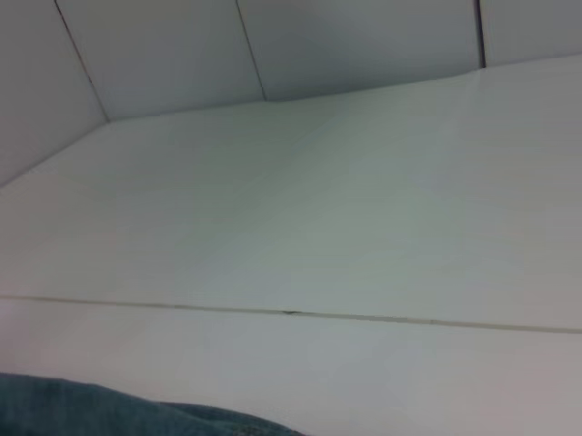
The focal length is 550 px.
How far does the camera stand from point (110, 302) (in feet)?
1.809

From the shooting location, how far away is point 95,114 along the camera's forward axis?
1175 mm

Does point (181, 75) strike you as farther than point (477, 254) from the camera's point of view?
Yes

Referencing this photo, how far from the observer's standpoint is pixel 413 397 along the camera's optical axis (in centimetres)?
35.2

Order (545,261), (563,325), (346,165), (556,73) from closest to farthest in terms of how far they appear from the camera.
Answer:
(563,325) < (545,261) < (346,165) < (556,73)

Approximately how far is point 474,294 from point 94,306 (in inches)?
14.26

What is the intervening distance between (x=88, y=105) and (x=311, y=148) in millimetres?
608

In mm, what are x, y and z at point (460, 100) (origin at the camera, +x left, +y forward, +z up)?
(-234, 791, 170)

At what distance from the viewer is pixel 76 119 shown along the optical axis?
1133 millimetres

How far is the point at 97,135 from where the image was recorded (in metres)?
1.143

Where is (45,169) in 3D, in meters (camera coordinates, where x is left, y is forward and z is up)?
(0.461, 1.024, 0.092)

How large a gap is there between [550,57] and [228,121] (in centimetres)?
53.1

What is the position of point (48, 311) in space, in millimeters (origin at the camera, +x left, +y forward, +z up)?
(253, 568, -94)

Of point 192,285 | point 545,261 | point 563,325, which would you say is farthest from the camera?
point 192,285

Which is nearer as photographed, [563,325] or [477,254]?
[563,325]

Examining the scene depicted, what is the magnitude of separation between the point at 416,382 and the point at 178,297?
254mm

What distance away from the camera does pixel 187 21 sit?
1000 millimetres

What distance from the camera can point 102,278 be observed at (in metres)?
0.598

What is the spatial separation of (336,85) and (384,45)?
0.357 ft

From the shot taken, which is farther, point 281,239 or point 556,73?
point 556,73

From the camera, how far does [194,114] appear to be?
109.4 cm

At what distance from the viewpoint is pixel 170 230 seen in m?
0.661

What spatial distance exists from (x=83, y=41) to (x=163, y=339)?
83.8 centimetres
